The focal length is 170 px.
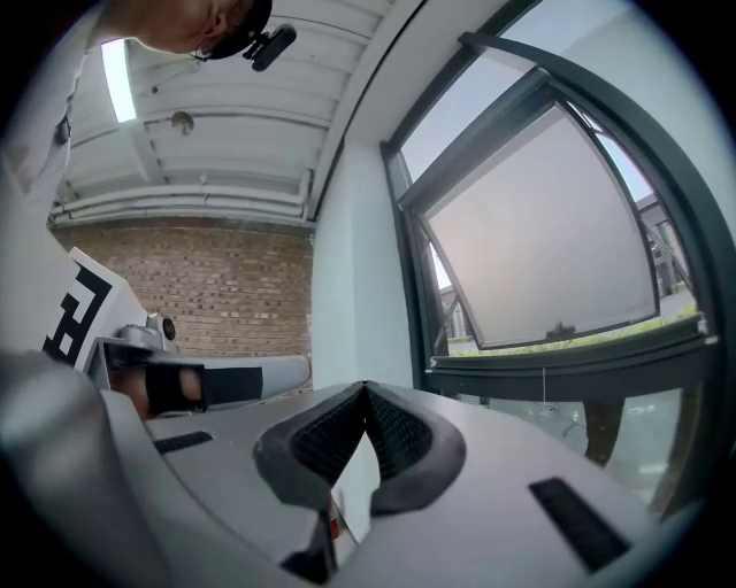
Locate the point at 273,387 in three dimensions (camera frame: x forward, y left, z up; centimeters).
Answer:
(9.6, 6.0, -5.9)

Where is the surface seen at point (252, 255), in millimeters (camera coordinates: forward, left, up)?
(1524, 1145, 400)

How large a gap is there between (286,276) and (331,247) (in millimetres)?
856

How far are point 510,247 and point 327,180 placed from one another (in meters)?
1.614

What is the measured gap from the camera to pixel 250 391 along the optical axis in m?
0.084

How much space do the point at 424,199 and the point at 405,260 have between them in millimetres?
314

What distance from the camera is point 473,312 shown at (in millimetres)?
788

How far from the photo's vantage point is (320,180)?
1451 mm

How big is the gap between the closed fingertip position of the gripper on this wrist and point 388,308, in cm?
59.0

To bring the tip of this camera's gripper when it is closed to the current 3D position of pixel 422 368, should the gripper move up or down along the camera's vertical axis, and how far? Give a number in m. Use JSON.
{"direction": "down", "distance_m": 0.234}

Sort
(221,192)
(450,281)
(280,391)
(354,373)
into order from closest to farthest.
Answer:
(280,391) < (354,373) < (450,281) < (221,192)

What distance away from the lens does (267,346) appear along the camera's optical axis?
4.542ft

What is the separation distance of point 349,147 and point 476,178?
0.813m

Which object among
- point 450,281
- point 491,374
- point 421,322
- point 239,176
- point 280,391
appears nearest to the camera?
point 280,391

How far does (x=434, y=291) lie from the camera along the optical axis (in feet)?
2.516

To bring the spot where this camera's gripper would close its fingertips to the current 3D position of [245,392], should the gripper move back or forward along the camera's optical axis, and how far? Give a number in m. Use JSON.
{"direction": "back", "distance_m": 0.024}

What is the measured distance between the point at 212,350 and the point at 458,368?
176.8cm

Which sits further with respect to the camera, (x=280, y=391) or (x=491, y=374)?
(x=491, y=374)

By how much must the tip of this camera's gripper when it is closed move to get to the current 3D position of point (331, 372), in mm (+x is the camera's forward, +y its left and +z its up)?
(738, 177, -346)

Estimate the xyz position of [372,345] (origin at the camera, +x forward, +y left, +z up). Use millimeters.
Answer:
(614, -17, -180)

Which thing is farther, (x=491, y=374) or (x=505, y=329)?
(x=505, y=329)

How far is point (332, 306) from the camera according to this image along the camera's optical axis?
88.9 cm

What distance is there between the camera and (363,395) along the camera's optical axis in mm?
103

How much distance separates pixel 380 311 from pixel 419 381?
0.319m

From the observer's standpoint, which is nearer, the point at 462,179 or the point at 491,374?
the point at 491,374

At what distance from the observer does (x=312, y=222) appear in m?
1.847

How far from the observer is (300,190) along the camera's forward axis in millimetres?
1485
